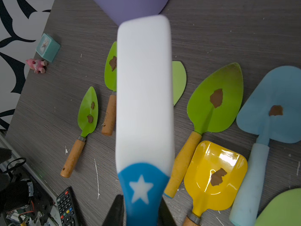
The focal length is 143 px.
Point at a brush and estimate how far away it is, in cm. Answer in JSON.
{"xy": [143, 90], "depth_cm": 7.8}
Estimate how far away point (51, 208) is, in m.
0.35
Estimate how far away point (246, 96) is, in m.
0.21
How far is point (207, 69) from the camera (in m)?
0.24
